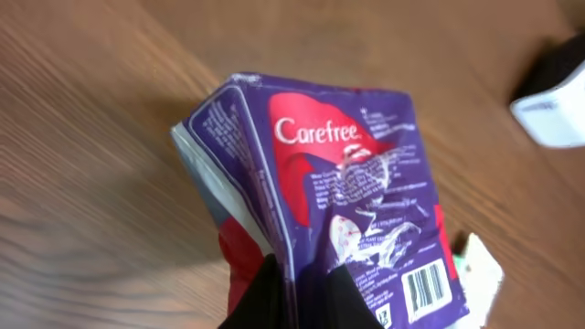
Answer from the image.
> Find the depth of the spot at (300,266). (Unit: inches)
About 3.2 in.
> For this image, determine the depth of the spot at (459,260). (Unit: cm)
Around 31.7 cm.
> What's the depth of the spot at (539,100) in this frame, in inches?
Looks like 12.9 in.
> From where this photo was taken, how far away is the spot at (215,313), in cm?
25.4 cm, roughly.
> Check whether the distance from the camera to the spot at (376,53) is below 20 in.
yes
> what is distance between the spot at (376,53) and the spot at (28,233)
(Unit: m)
Approximately 0.326 m.
